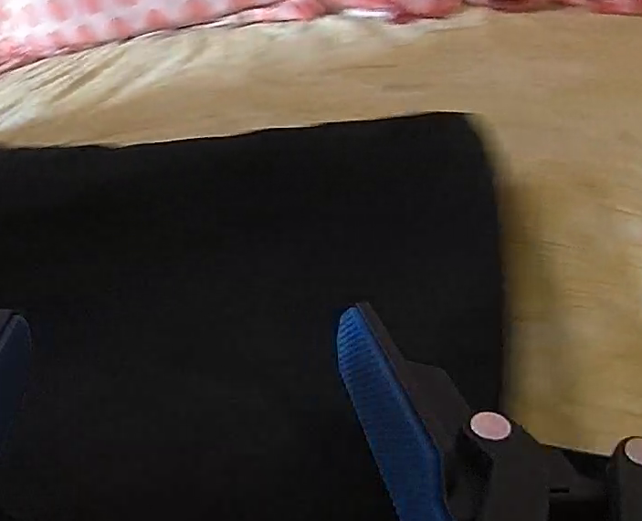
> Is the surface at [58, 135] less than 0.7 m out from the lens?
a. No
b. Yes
b. Yes
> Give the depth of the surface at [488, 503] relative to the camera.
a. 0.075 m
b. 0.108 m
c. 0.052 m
a. 0.075 m
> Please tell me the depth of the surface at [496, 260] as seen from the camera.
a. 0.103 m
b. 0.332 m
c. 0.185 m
c. 0.185 m
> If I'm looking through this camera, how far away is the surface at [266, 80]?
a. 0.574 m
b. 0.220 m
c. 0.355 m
c. 0.355 m
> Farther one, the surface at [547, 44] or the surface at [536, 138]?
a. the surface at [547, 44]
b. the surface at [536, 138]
a. the surface at [547, 44]
